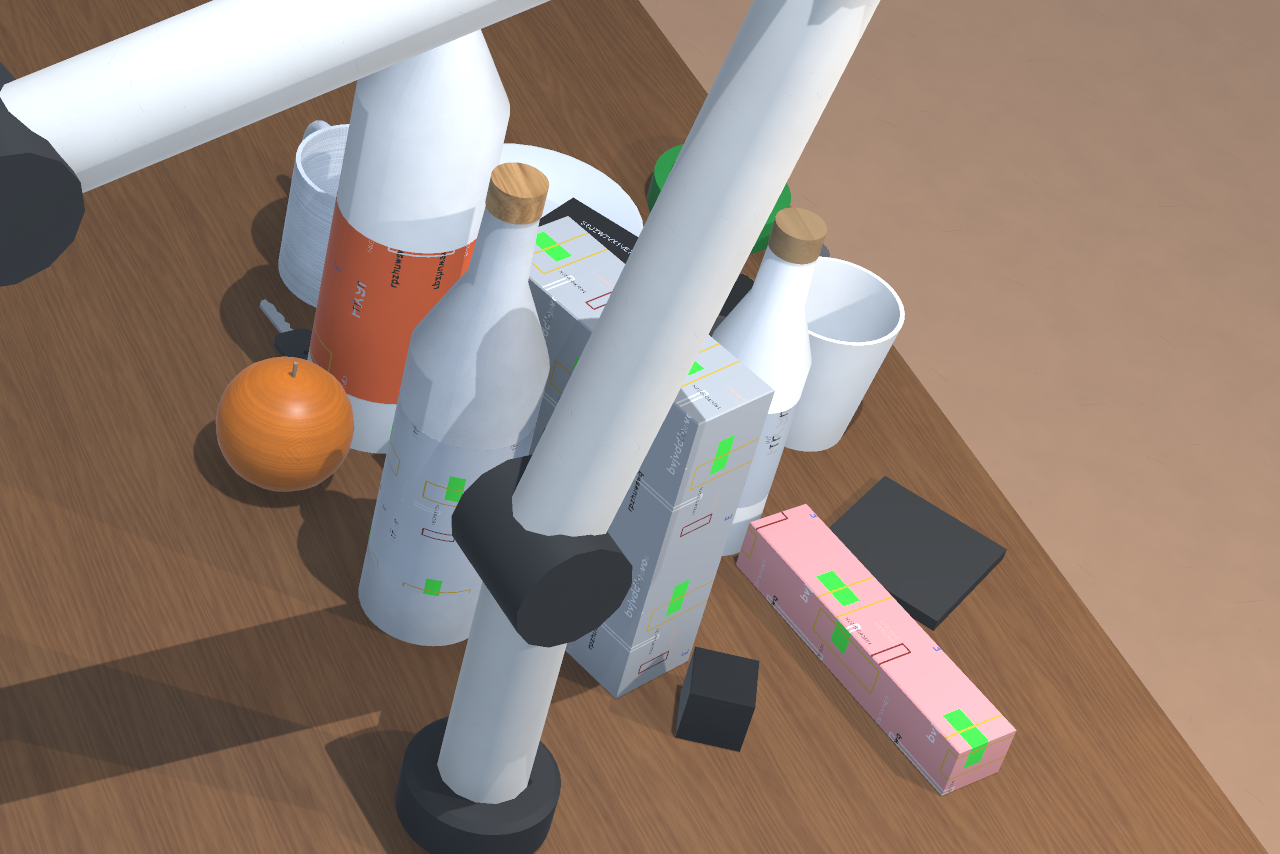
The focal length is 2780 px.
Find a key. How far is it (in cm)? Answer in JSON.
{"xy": [287, 335], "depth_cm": 174.7}
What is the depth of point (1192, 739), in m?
2.726
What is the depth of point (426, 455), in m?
1.487
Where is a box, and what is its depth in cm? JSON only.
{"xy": [875, 649], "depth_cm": 159.6}
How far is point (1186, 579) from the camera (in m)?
2.908
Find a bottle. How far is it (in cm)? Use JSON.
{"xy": [404, 217], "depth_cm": 157.3}
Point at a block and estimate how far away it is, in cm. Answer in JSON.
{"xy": [717, 699], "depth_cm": 153.8}
